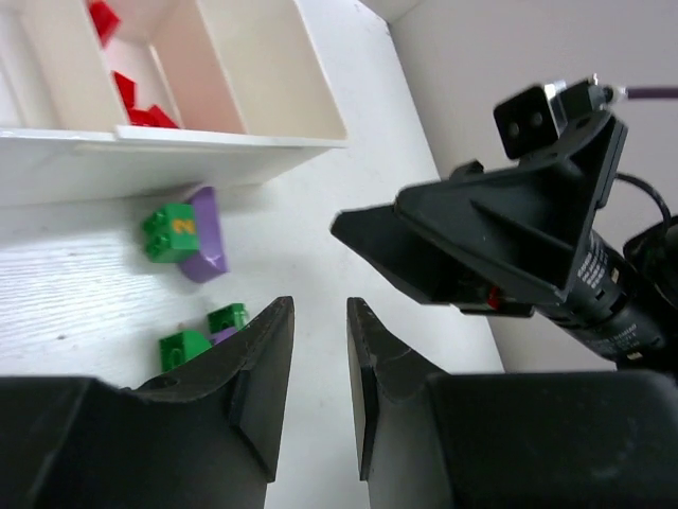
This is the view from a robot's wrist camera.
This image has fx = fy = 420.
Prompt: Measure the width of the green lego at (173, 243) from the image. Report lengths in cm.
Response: roughly 3 centimeters

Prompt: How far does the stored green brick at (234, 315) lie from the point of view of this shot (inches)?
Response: Close to 11 inches.

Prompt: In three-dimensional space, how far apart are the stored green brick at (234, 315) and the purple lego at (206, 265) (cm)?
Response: Roughly 4 centimeters.

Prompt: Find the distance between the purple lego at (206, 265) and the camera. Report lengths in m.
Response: I'd estimate 0.28 meters.

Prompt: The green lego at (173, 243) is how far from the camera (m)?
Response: I'd estimate 0.26 meters.

